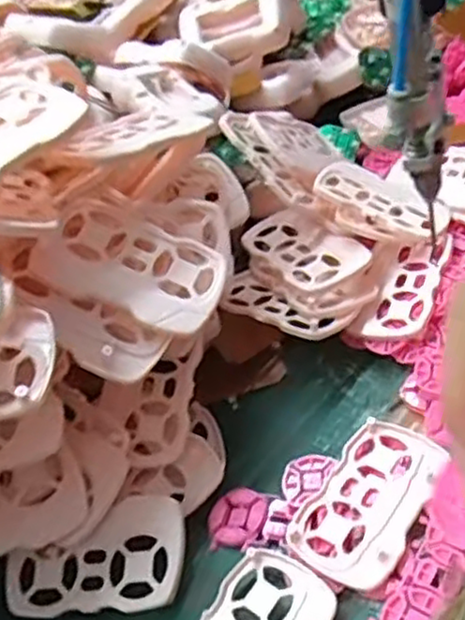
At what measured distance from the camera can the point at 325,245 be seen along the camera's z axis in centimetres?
44.2

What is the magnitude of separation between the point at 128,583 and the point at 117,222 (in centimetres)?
17.9

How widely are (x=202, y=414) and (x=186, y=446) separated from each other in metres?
0.038

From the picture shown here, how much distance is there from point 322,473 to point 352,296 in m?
0.121

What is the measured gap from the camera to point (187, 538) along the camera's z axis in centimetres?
36.3

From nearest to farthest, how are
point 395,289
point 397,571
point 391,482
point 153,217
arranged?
point 397,571 < point 391,482 < point 153,217 < point 395,289

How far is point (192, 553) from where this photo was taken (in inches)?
14.07

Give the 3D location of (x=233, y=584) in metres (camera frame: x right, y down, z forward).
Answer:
(0.001, 0.130, 0.325)

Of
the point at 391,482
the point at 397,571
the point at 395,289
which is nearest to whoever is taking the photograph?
the point at 397,571

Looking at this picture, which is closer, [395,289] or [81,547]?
[81,547]

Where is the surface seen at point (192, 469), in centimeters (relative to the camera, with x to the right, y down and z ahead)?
(-2.0, 8.6, 37.3)

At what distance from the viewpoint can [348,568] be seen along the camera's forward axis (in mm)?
313

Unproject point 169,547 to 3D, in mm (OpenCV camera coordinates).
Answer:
(-30, 118, 346)

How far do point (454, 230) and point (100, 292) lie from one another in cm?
23.8

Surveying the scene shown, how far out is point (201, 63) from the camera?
0.501 m

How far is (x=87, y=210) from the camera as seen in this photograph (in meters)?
0.368

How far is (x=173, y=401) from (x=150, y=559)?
84 mm

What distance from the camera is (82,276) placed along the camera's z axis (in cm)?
34.7

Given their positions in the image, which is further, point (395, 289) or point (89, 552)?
point (395, 289)

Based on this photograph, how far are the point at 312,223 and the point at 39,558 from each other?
25.5 cm

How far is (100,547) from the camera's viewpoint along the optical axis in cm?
35.4

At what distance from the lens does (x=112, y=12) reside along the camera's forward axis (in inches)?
24.33

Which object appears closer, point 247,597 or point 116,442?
point 247,597
